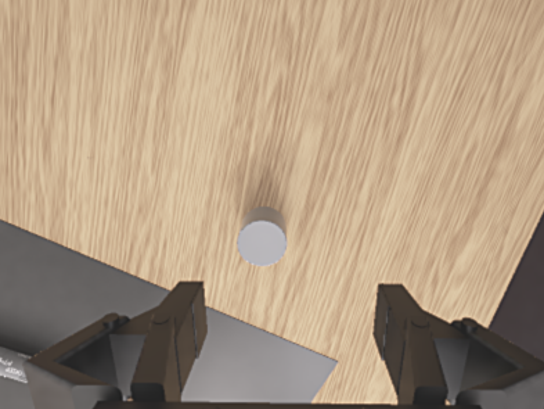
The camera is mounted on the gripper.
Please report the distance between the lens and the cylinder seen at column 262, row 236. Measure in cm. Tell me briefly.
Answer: About 21.3 cm.
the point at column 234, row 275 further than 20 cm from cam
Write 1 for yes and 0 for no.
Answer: 1
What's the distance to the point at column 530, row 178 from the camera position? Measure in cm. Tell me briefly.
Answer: About 22.7 cm.
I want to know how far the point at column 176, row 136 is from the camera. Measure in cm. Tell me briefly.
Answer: About 22.4 cm from the camera.
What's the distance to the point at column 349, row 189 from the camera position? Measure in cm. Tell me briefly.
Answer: Close to 23.2 cm.
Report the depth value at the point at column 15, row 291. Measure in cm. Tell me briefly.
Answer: Approximately 26.0 cm.
